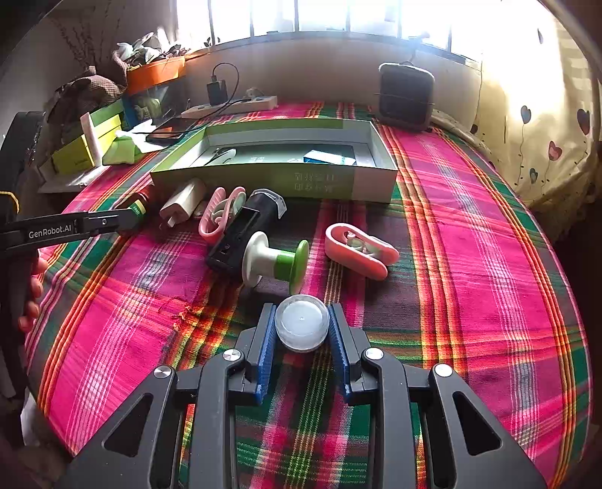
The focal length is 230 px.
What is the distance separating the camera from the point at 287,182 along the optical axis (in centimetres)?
19.5

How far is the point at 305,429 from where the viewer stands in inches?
3.39

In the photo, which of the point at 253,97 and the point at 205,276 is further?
the point at 253,97

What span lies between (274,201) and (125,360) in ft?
0.493

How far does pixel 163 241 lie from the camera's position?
17.6 cm

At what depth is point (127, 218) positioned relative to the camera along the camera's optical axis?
0.529 ft

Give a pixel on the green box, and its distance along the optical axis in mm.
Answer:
[278, 176], 190 mm

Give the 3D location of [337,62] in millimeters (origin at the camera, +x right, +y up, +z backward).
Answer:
(102, 507, -456)

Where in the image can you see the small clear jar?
[301,327]

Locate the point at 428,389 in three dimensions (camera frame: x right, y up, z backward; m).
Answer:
(0.044, -0.047, -0.060)

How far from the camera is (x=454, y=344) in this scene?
108 millimetres

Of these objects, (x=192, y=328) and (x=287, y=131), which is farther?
(x=287, y=131)

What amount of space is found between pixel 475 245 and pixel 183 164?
0.332m

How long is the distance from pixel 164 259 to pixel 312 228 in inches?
4.79

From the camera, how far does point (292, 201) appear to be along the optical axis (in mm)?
204

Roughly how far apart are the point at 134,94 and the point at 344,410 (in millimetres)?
833

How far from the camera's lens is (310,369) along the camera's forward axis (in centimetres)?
10.7

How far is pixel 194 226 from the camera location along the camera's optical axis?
18.7 cm

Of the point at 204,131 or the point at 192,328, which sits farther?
the point at 204,131
